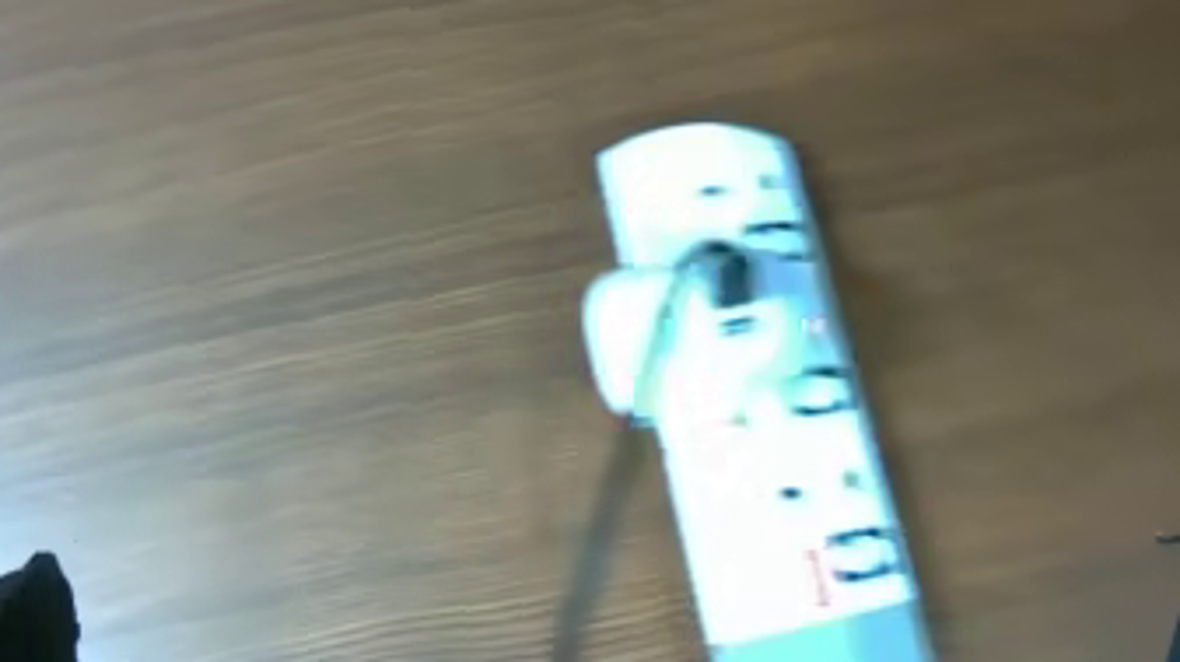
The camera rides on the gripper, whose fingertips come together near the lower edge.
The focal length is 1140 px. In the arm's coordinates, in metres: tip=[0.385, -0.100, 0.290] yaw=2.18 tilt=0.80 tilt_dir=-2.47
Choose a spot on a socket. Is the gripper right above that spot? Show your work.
Socket: at (765, 432)
Going straight down, the gripper lands at: (680, 656)
Gap right in the picture ≈ 0.029 m
Gap up in the picture ≈ 0.069 m
Picture right, in the arm's axes = (cos(yaw), sin(yaw)) = (cos(2.18), sin(2.18)) = (-0.572, 0.820)
Picture up, in the arm's axes = (-sin(yaw), cos(yaw)) = (-0.820, -0.572)
Move = gap right · picture right + gap up · picture up = 0.029 · (-0.572, 0.820) + 0.069 · (-0.820, -0.572) = (-0.073, -0.016) m
New position = tip + move = (0.385, -0.100) + (-0.073, -0.016) = (0.312, -0.116) m
Distance to move = √((-0.073)² + (-0.016)²) = 0.075 m
Lined up (within 0.02 m)? 0.075 ≥ 0.02, so no
